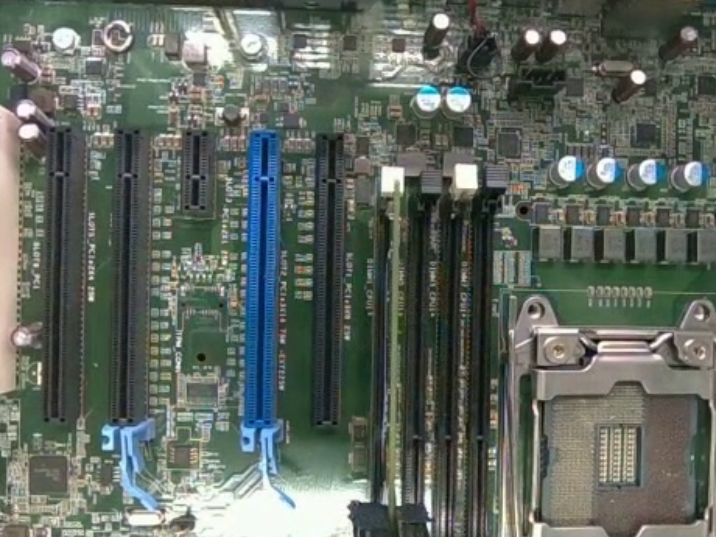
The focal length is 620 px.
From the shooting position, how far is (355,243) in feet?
0.649

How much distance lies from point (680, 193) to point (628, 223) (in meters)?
0.021

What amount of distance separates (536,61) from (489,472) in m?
0.134

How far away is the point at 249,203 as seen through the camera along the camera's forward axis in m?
0.189

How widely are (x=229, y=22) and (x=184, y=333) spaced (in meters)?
0.101

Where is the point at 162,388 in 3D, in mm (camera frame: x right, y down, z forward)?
(-62, 38, 193)

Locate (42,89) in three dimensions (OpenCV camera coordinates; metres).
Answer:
(-0.099, -0.056, 0.195)

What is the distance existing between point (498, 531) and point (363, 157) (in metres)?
0.129

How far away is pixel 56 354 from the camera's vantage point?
0.187 metres

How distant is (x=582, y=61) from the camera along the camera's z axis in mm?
204

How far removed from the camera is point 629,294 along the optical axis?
0.661ft

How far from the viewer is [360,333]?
0.197 m

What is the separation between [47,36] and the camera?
7.72 inches

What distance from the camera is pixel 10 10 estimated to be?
0.196m

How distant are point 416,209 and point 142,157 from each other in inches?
3.41

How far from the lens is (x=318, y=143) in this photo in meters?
0.194

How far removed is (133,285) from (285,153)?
6.4 centimetres

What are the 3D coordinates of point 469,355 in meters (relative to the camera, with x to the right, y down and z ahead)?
(0.036, 0.028, 0.196)
